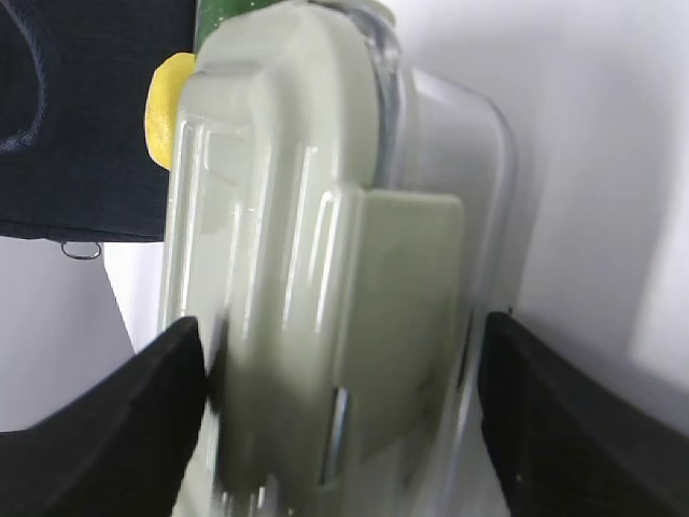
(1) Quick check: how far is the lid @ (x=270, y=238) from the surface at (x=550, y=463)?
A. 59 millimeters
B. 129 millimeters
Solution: A
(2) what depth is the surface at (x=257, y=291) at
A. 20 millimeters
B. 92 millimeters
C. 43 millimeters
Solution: B
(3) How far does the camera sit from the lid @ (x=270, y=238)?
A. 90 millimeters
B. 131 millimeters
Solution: A
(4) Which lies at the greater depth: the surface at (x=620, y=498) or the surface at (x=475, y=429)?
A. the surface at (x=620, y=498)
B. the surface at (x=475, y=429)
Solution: B
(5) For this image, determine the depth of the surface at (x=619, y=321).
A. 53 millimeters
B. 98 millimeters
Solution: B
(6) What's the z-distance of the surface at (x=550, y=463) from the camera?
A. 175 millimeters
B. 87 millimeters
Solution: B
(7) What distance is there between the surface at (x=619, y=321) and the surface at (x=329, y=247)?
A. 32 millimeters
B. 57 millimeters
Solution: B
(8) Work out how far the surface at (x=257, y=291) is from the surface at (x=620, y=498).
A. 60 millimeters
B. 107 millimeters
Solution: A
